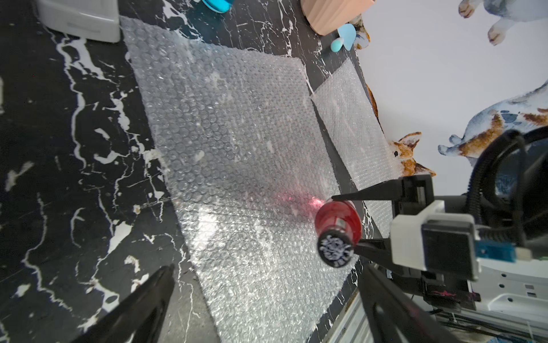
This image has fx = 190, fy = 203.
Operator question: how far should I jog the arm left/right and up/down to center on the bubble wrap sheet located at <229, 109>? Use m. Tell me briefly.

Go 0.051 metres to the left and 0.037 metres up.

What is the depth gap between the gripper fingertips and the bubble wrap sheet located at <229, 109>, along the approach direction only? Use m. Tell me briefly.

It's 0.200 metres.

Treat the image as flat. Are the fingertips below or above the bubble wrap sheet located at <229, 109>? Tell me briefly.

In the image, the fingertips are below the bubble wrap sheet located at <229, 109>.

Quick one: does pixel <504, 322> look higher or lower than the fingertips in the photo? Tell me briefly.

Pixel <504, 322> is lower in the photo.

